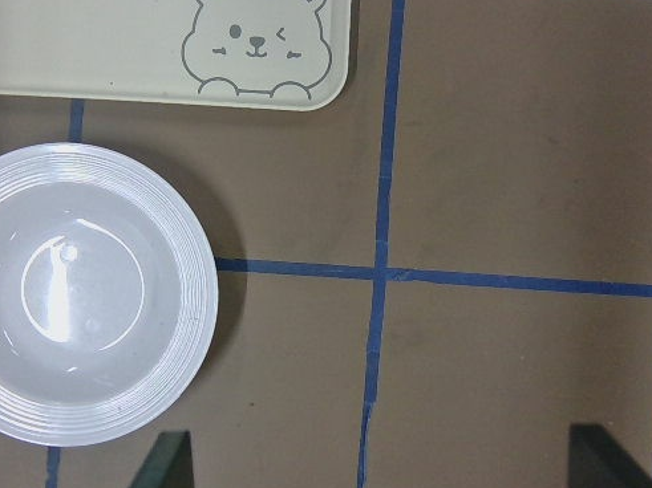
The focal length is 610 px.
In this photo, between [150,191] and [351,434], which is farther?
[351,434]

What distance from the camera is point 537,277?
1.595 ft

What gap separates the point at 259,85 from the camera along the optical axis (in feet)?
1.549

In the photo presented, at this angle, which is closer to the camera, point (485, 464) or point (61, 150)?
point (61, 150)

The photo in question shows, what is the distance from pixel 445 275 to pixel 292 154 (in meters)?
0.153

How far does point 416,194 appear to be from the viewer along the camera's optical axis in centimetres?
48.1

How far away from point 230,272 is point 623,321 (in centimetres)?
31.5

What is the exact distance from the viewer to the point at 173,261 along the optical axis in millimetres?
460

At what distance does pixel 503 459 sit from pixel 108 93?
16.70 inches

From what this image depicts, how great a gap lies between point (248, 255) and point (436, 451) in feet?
0.707

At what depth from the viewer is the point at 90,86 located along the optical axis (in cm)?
47.2

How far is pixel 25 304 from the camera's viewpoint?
18.79 inches

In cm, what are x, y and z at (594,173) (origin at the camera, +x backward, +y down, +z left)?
(-48.1, -5.6, -21.3)

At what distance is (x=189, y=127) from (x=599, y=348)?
0.369 m

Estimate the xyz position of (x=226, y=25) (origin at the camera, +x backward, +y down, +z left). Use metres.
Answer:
(-0.469, -0.169, 0.077)

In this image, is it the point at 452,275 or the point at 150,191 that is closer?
the point at 150,191

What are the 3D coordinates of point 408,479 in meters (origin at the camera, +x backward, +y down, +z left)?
(-0.496, 0.187, -0.065)

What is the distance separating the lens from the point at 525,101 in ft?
1.565

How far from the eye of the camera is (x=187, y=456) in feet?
0.477

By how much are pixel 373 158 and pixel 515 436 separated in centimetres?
24.9

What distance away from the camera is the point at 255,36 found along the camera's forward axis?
0.470m
